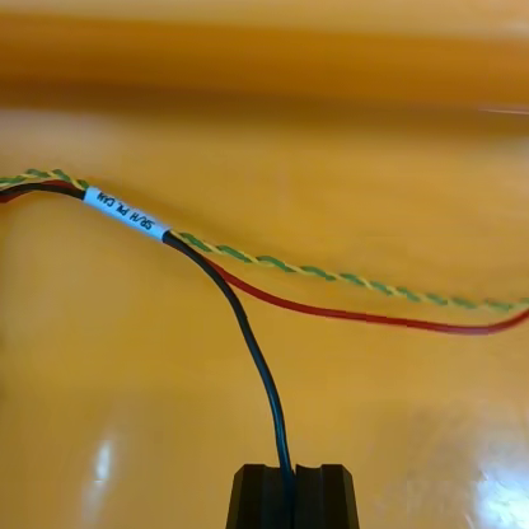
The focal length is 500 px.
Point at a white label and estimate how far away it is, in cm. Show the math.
Position in the image: (96, 199)
Edges: (85, 192), (163, 233)
Apparent size = sqrt((163 - 85)^2 + (233 - 192)^2) = 88 px
Physical size ≈ 2.4 cm
Depth = focal length * physical size / apparent size = 500 * 2.4 / 88 = 13.6 cm
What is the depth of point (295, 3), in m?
0.068
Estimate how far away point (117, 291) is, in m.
0.145
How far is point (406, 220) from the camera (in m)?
0.139
